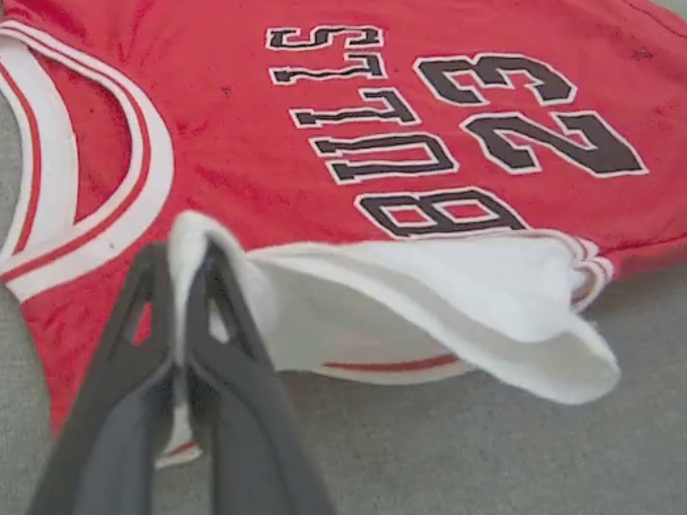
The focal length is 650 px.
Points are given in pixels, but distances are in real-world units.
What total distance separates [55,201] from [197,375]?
0.177 meters

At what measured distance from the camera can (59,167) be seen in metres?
0.239

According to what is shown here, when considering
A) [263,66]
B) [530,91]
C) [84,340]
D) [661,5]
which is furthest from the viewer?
[661,5]

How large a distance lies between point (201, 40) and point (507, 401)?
0.218 metres

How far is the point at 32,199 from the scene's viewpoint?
226mm

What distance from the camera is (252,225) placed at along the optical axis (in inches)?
9.76

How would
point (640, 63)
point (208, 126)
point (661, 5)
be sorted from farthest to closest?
point (661, 5) > point (640, 63) > point (208, 126)

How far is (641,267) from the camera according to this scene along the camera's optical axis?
29.9 cm

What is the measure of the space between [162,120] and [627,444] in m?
0.211

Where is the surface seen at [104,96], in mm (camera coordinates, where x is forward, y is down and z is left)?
(272, -74, 106)

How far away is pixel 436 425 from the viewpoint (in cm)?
23.1

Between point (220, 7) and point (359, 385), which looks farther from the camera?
point (220, 7)

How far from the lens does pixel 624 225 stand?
0.311 meters

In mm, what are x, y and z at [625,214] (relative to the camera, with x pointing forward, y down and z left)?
(318, -20, -118)

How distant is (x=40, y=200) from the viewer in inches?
8.95

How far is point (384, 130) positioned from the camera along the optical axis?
1.010ft

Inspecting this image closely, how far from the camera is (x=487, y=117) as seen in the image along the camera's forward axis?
13.27 inches

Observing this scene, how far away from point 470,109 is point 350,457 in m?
0.193

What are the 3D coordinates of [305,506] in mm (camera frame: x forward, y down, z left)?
(67, 25, 4)

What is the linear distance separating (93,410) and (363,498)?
0.152m

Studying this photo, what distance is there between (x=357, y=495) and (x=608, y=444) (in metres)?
0.095

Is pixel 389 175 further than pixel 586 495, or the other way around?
pixel 389 175
